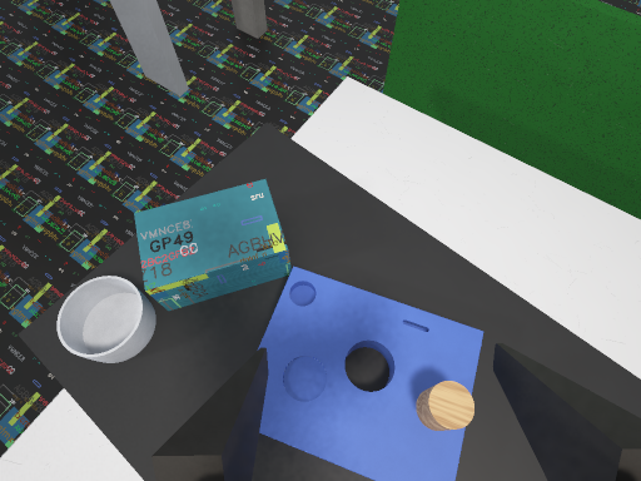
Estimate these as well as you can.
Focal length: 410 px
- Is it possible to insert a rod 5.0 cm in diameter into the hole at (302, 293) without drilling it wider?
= nope
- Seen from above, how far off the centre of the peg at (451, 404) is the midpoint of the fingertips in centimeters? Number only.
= 7.8
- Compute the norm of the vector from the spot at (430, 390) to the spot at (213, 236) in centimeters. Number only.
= 24.2
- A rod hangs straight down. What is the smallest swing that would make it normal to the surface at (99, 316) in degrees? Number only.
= 0
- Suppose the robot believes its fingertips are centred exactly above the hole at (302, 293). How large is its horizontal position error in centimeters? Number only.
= 11.1
